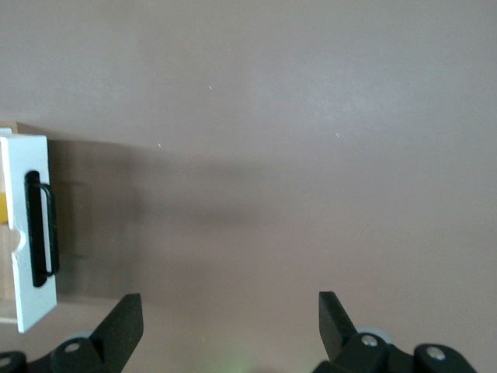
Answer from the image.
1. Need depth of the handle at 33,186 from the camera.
0.484 meters
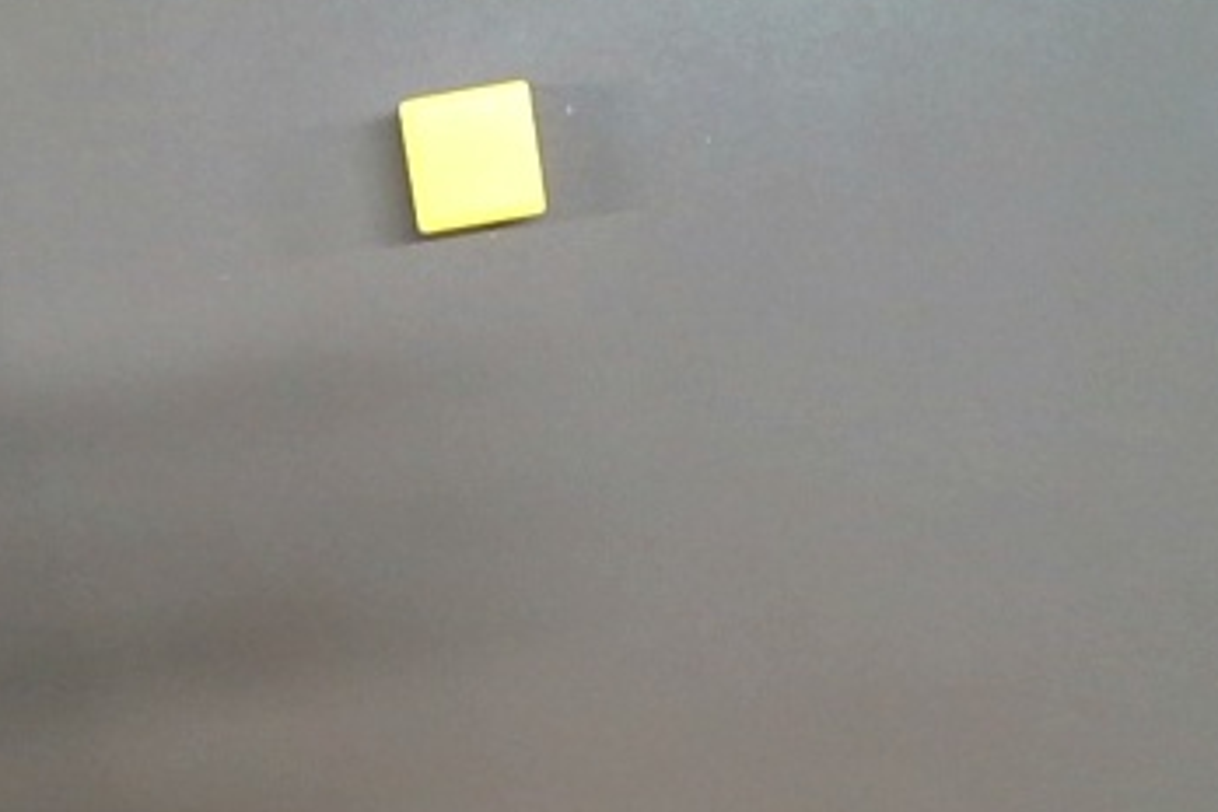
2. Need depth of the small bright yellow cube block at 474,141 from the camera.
0.524 meters
